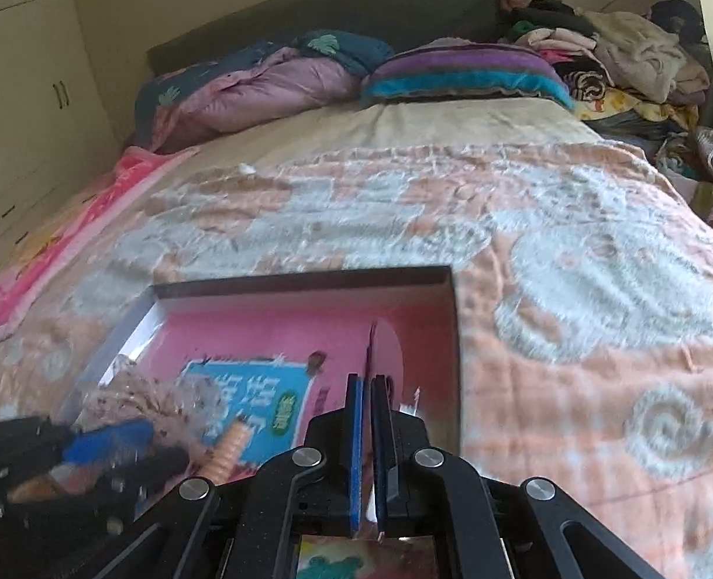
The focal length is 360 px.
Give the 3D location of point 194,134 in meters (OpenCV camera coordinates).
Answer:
(-0.599, -0.573, 1.141)

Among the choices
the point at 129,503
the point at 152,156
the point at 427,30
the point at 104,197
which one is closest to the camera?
the point at 129,503

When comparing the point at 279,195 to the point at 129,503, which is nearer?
the point at 129,503

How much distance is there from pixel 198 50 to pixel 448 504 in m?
2.418

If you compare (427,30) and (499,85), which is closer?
(499,85)

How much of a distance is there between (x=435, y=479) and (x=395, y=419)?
2.8 cm

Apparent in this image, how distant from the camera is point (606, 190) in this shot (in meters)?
0.376

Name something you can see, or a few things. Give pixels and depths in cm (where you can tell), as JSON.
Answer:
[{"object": "peach-and-white bedspread", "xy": [602, 276], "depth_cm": 26.5}, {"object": "flat dark-red hair clip", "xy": [369, 350]}]

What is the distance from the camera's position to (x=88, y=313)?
38.8 centimetres

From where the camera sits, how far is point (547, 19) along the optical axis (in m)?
1.049

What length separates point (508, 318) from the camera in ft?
0.830

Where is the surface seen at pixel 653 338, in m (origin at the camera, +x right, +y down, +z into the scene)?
(0.221, 0.035, 0.198)

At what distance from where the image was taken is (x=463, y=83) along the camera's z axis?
0.867 m

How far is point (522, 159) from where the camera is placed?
1.587 ft

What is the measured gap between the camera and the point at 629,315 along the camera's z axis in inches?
8.77

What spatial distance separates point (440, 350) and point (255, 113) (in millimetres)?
1153

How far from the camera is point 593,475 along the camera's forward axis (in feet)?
0.474

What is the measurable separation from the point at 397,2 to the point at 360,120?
3.901ft
